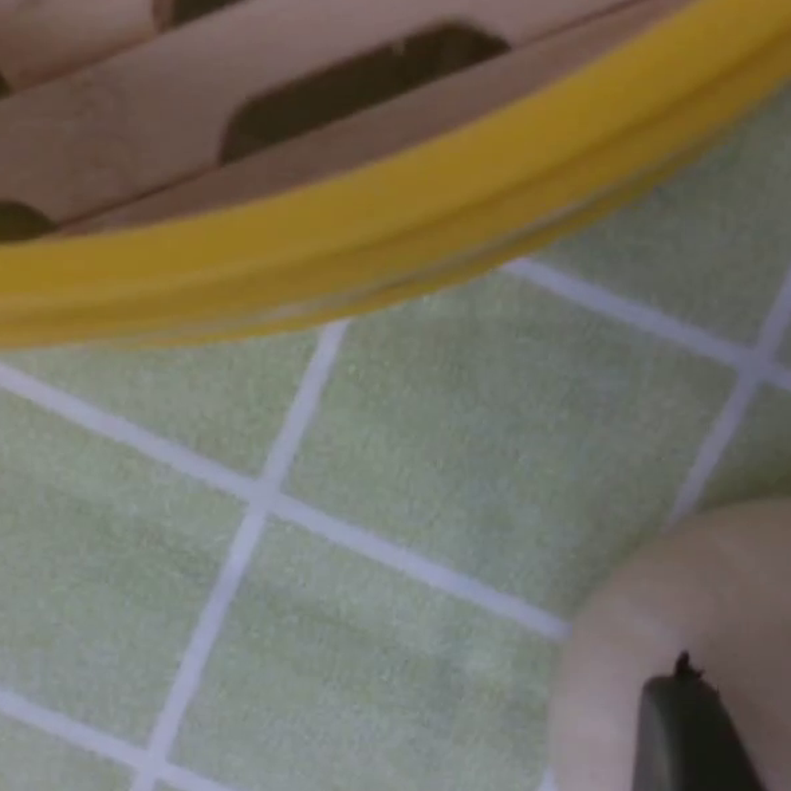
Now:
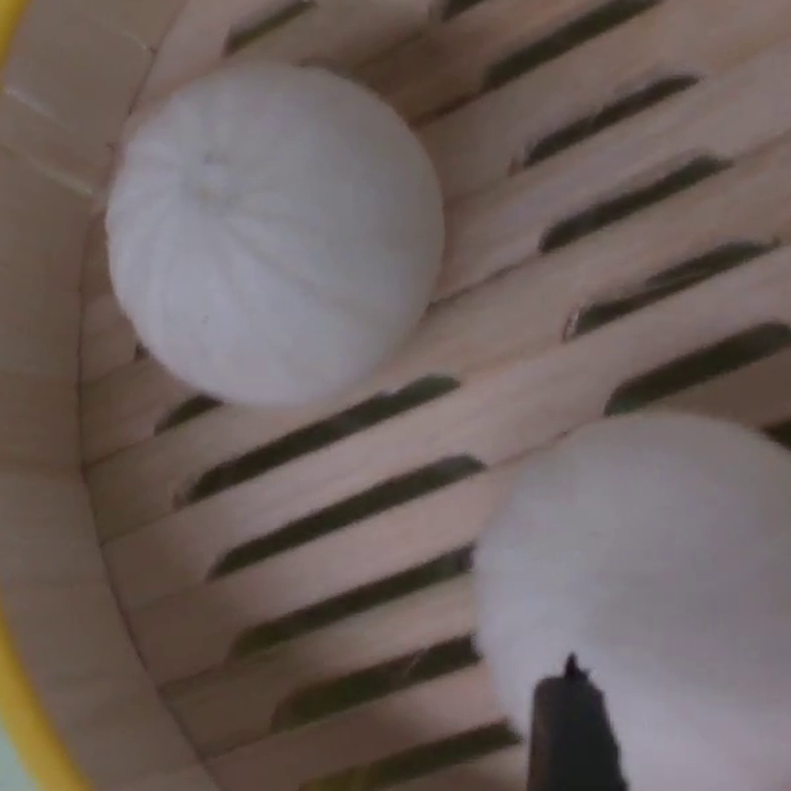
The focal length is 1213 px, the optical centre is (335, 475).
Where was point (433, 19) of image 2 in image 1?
out of view
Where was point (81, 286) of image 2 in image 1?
out of view
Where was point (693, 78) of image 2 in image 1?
out of view
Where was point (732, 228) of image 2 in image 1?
out of view
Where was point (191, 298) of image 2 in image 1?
out of view
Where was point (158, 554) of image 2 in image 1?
out of view
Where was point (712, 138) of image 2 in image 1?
out of view
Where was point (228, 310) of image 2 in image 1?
out of view
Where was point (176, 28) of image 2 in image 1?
out of view
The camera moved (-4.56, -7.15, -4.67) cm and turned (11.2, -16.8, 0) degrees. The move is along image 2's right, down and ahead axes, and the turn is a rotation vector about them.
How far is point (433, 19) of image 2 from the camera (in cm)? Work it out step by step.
In image 1: out of view, so can't triangulate
Depth by eye: about 21.1 cm
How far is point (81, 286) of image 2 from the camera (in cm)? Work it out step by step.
In image 1: out of view, so can't triangulate
Depth by eye: about 21.3 cm
